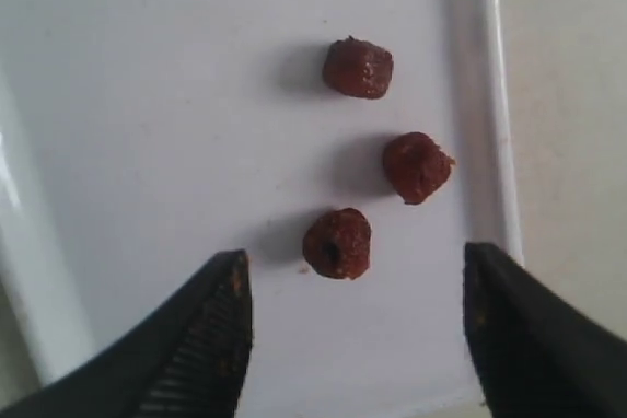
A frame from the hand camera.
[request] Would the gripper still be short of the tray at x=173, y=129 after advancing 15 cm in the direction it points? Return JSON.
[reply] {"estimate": false}
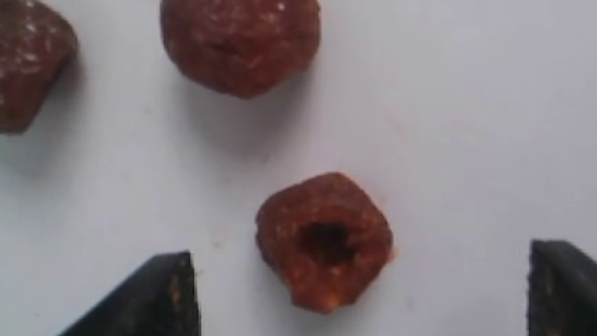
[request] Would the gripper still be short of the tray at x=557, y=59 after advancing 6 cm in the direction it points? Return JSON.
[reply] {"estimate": false}
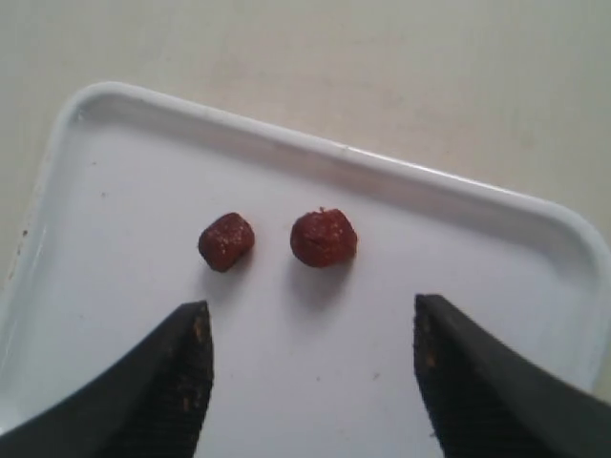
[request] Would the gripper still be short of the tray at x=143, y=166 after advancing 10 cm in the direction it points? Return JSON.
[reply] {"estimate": true}
